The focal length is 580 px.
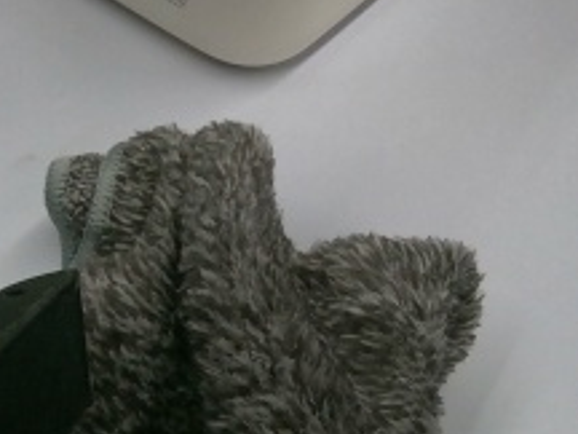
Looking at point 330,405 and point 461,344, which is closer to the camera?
point 330,405

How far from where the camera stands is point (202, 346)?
10.8cm

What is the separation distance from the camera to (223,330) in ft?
0.351

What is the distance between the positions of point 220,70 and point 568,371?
174 mm

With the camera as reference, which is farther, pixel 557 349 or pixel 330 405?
pixel 557 349

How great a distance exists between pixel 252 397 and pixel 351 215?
4.74 inches

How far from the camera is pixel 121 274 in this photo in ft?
0.426

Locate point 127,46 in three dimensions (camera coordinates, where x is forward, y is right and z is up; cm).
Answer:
(25.0, -6.9, 7.2)

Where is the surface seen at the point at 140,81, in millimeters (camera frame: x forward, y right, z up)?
(239, -61, 55)

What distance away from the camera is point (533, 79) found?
261mm

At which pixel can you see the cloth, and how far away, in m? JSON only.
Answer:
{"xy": [255, 379], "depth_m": 0.101}

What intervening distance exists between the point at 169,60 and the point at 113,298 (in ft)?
0.485

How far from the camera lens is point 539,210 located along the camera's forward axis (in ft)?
0.725

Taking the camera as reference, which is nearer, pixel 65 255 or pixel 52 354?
pixel 52 354

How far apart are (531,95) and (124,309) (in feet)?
0.673

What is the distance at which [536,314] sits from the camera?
0.196 m

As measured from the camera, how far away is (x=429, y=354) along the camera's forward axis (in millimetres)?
113

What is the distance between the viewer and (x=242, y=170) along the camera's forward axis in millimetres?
137
